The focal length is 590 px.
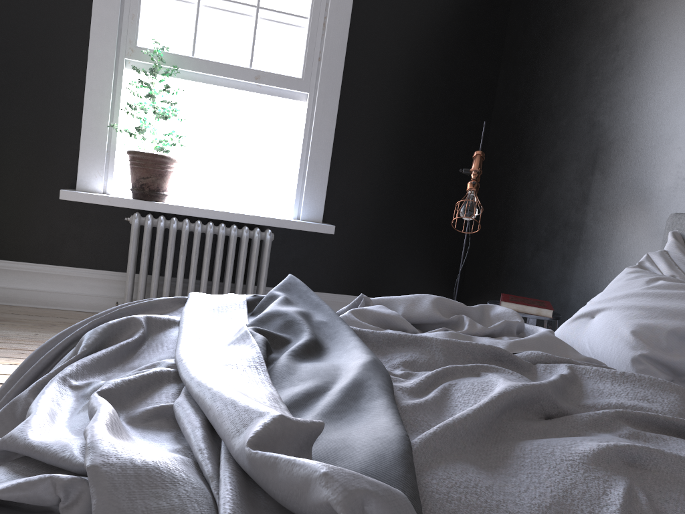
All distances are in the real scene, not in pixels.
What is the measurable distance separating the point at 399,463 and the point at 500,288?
12.8 ft

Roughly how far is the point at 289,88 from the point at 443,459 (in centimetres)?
394

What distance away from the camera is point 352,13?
4719 mm

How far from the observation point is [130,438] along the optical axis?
1041 millimetres

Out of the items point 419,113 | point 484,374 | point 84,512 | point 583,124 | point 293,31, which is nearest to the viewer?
point 84,512

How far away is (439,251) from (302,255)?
1220 mm

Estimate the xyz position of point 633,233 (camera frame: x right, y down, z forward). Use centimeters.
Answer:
(165, -20, 336)

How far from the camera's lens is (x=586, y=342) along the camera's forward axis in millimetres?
2426

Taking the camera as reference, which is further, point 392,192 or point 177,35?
point 392,192

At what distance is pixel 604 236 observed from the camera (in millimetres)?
3593

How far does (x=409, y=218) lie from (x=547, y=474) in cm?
405

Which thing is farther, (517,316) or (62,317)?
(62,317)

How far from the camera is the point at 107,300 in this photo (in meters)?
4.56

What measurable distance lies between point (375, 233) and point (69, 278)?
2.44 m

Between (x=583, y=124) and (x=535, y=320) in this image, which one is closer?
(x=535, y=320)

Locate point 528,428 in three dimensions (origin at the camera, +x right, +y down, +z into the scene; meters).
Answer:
(0.43, 0.37, 1.39)

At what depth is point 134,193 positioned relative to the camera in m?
4.31

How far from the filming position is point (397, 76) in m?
4.89

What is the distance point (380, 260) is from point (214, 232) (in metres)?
1.45

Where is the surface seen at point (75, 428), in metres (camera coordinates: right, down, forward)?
(-0.51, 0.31, 1.15)

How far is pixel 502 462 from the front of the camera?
1.19 metres

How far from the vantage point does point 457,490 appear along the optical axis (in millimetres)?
1013

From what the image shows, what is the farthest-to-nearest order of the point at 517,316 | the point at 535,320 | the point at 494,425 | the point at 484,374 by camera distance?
the point at 535,320, the point at 517,316, the point at 484,374, the point at 494,425
